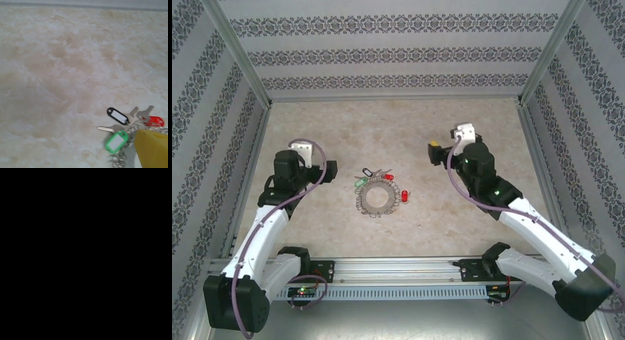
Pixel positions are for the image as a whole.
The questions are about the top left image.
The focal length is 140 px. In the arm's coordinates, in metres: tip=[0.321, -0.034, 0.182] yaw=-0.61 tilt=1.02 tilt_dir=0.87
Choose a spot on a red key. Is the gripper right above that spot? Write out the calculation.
Red key: pixel (155, 121)
Going straight down, the gripper lands at: (51, 156)
Offset right in the image ~ 0.217 m
Offset up in the image ~ 0.070 m
Image right, in the arm's axes = (cos(yaw), sin(yaw)) = (cos(-0.61), sin(-0.61)) = (0.820, -0.573)
Image up, in the arm's axes = (-sin(yaw), cos(yaw)) = (0.573, 0.820)
Move = offset right * image right + offset up * image up = 0.217 * (0.820, -0.573) + 0.070 * (0.573, 0.820) = (0.218, -0.067) m
New position = tip + move = (0.321, -0.034) + (0.218, -0.067) = (0.539, -0.101) m
Length of the move = sqrt(0.218**2 + (-0.067)**2) = 0.228 m
Lined up (within 0.02 m)? 0.228 >= 0.02, so no
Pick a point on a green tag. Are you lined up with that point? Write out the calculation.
Green tag: pixel (116, 141)
Going straight down, the gripper lands at: (51, 156)
Offset right in the image ~ 0.118 m
Offset up in the image ~ 0.026 m
Image right, in the arm's axes = (cos(yaw), sin(yaw)) = (cos(-0.61), sin(-0.61)) = (0.820, -0.573)
Image up, in the arm's axes = (-sin(yaw), cos(yaw)) = (0.573, 0.820)
Move = offset right * image right + offset up * image up = 0.118 * (0.820, -0.573) + 0.026 * (0.573, 0.820) = (0.112, -0.046) m
New position = tip + move = (0.321, -0.034) + (0.112, -0.046) = (0.433, -0.080) m
Length of the move = sqrt(0.112**2 + (-0.046)**2) = 0.121 m
Lined up (within 0.02 m)? 0.121 >= 0.02, so no
